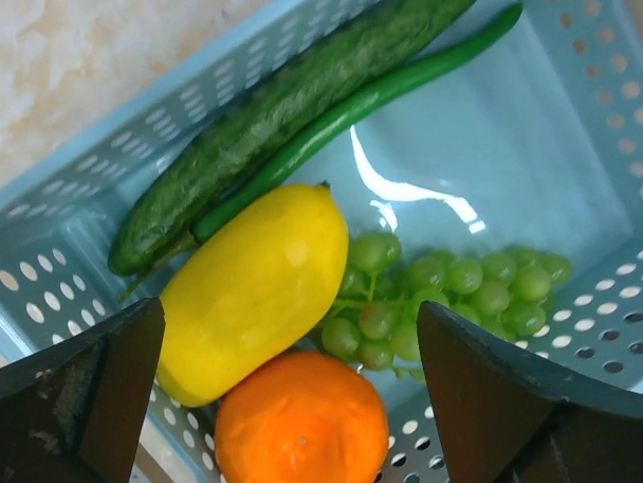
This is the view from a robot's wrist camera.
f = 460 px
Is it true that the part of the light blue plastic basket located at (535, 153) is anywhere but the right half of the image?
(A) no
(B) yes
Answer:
(A) no
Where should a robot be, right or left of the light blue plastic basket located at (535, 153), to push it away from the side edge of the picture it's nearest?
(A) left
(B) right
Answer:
(B) right
